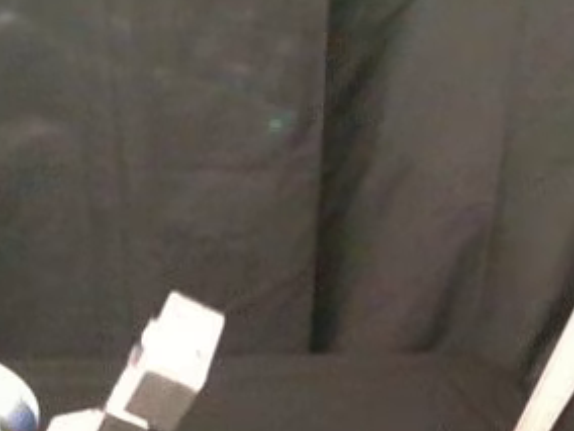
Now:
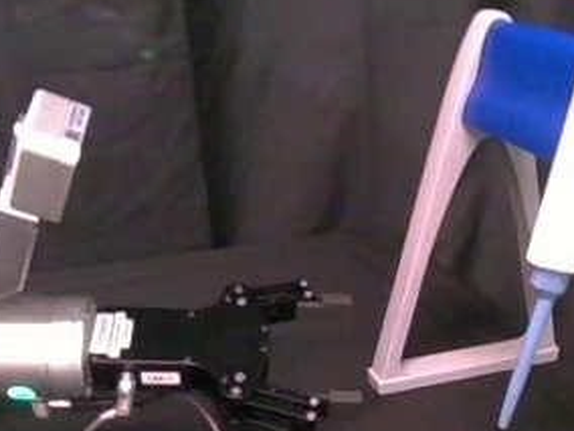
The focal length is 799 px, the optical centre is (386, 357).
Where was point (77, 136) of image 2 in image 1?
[205, 353]
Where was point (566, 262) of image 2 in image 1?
out of view
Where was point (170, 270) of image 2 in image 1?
[264, 373]
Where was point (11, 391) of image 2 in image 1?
out of view
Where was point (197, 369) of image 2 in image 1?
out of view
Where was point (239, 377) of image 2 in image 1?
out of view
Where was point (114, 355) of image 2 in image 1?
out of view
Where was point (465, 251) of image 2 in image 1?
hidden
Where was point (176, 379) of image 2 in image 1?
out of view
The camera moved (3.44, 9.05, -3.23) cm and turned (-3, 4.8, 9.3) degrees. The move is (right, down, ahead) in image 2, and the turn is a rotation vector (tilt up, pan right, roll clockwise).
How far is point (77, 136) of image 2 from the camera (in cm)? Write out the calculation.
In image 1: (205, 353)
Lens distortion: small
With the camera's turn undone = (205, 353) rotated by (3, -4.8, -9.3) degrees = (132, 346)
Disparity in y = 346 − 136 = 210 px
Pixels from centre = 346 − 357 = -11 px
Depth = (focal length × move down − pixels from centre × move ahead) ÷ disparity = (799 × 9.05 − (-11) × (-3.23)) ÷ 210 = (7230.95 − 35.53) ÷ 210 = 7195.42 ÷ 210 = 34.3 cm
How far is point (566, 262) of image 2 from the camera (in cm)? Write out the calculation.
In image 1: out of view, so can't triangulate
Depth ≈ 41.7 cm
